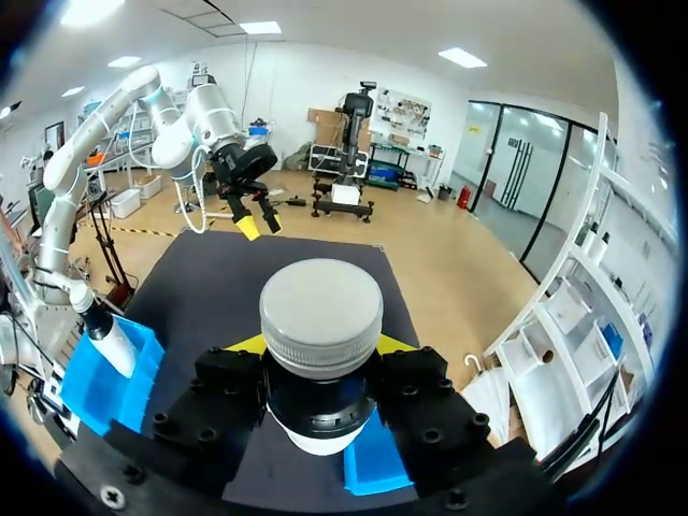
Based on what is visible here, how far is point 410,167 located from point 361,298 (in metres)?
4.608

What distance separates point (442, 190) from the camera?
3.756m

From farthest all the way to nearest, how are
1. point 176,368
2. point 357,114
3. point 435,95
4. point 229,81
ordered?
point 435,95, point 229,81, point 357,114, point 176,368

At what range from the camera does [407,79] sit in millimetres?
3138

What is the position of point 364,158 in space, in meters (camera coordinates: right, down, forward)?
(0.519, -1.471, 3.348)

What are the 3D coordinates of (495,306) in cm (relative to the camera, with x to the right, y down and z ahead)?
(153.1, 51.6, 169.1)

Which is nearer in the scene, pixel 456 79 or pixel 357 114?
pixel 357 114

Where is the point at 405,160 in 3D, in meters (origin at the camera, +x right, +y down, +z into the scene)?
(1.375, -1.702, 3.845)

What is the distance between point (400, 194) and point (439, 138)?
1.674 meters

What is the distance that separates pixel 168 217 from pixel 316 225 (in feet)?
5.407

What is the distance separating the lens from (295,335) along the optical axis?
6.9cm

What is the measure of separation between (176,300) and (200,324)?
0.096m

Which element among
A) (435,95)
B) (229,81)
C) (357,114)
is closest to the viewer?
(357,114)

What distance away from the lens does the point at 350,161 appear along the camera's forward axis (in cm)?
234.4

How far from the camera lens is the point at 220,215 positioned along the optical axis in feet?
7.142

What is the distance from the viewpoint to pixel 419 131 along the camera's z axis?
3.749 metres

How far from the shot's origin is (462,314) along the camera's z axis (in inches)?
62.65

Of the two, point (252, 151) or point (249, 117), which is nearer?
point (252, 151)

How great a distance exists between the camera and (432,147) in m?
3.867

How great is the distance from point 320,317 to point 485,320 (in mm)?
2042

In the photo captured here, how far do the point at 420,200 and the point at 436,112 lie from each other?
1.972 m

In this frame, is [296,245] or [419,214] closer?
[296,245]

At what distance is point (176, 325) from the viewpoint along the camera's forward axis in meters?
0.379
